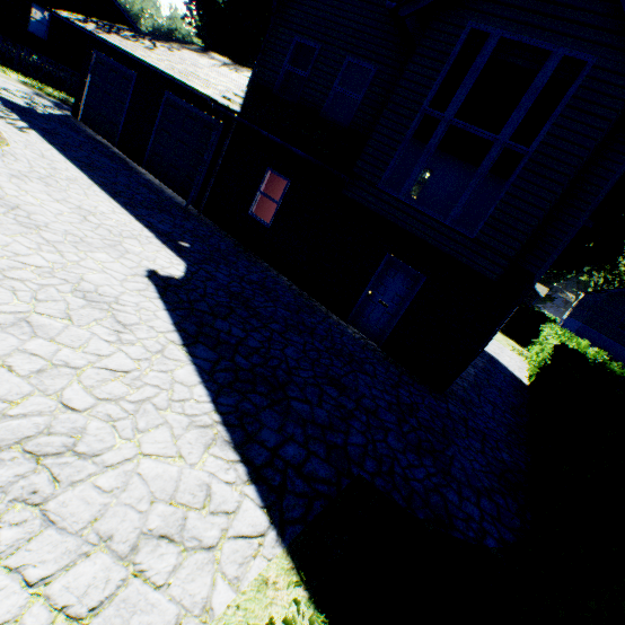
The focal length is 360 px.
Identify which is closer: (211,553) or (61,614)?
(61,614)

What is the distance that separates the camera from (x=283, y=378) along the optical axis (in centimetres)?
606

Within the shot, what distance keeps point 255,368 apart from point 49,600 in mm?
3838

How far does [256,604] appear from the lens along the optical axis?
9.23 feet

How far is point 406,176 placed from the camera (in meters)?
19.4

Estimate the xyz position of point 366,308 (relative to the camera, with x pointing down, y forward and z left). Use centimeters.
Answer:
(-8, 1011, -151)

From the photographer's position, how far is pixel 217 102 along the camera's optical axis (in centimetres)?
1095

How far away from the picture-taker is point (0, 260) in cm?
515

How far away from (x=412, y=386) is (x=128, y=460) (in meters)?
6.68

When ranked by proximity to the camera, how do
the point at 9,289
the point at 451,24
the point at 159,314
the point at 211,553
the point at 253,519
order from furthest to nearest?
the point at 451,24 > the point at 159,314 > the point at 9,289 > the point at 253,519 > the point at 211,553

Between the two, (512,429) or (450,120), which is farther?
(512,429)

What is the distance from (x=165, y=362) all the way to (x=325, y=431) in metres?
2.49

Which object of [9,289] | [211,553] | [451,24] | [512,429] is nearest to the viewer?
[211,553]

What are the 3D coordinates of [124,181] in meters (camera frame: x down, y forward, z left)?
(-4.20, 11.94, 6.06)

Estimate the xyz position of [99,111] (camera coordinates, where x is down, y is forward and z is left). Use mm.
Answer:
(-8734, 16297, 9277)

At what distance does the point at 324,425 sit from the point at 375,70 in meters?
9.15

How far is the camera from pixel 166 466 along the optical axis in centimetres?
352

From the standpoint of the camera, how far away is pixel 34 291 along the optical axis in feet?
16.1

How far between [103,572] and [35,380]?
82.9 inches

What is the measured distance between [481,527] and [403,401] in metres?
2.85

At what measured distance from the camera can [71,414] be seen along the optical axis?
353 cm

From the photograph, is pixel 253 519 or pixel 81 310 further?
pixel 81 310

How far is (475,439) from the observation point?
303 inches
